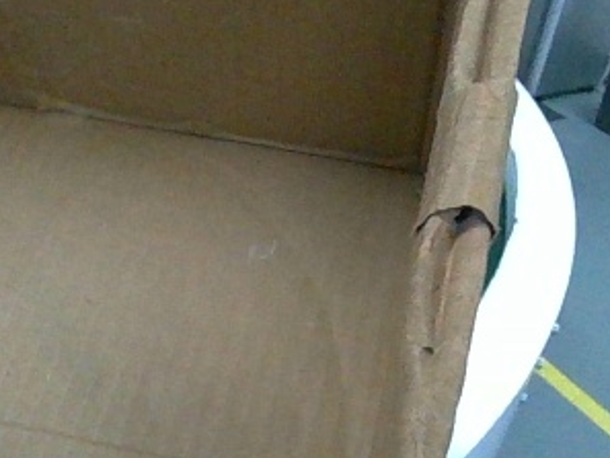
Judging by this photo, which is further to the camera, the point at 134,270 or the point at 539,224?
the point at 539,224

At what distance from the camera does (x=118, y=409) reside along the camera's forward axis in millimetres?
286

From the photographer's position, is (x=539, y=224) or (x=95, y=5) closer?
(x=95, y=5)

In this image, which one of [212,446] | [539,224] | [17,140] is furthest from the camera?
[539,224]

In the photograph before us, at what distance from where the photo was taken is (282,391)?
0.290 meters

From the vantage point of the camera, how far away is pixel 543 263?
2.254 ft

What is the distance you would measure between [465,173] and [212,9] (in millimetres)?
228

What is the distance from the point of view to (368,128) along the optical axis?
0.339 m

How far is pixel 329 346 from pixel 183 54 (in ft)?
0.422

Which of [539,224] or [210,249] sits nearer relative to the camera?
[210,249]

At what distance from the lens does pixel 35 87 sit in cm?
36.5

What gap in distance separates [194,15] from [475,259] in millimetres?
240

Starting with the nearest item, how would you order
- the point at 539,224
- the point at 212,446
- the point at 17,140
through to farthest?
the point at 212,446 < the point at 17,140 < the point at 539,224

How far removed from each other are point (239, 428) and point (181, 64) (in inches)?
5.81

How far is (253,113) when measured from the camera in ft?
1.146

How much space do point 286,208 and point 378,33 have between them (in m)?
0.080

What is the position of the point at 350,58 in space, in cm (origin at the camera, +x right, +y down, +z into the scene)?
(1.7, -6.3, 31.3)

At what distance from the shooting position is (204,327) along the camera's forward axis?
307mm

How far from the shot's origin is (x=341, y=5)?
0.971 ft

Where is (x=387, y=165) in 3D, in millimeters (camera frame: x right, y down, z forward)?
(35, -26, 352)

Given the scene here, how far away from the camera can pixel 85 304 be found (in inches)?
12.36

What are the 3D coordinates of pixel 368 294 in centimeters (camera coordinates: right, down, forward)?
(2.4, 2.6, 31.4)

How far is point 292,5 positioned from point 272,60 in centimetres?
2.9
